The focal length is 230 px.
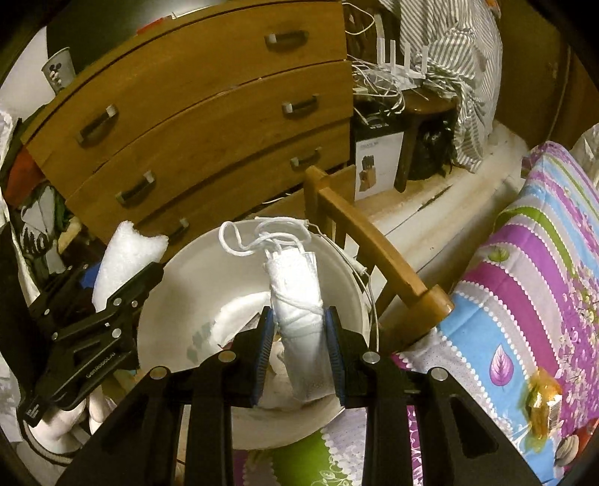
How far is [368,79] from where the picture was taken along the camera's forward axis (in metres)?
0.645

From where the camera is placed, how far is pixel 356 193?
91.5 cm

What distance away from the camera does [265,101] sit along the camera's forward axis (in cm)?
43.8

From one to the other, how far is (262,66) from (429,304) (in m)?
0.533

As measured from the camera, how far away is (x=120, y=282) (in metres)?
0.140

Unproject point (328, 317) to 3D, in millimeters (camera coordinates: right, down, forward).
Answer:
(14, 31, 113)

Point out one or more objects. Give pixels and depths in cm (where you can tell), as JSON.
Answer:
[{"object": "rolled white face mask", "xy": [300, 318], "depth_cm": 11.5}, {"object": "gold crumpled wrapper", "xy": [539, 396]}]

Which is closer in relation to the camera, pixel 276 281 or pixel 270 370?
pixel 276 281

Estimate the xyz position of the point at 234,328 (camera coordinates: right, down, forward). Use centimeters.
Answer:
(-10.8, 12.0, 36.2)

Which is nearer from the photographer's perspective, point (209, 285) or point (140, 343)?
point (140, 343)

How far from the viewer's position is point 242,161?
54.2 cm

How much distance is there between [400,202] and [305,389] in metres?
0.976

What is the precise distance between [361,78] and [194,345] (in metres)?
0.905

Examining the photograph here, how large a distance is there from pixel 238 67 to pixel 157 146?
23.9 centimetres

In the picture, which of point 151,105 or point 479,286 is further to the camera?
point 151,105

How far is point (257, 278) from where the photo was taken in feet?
1.166

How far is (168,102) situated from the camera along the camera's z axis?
1.071 feet

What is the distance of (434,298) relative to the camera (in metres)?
0.186
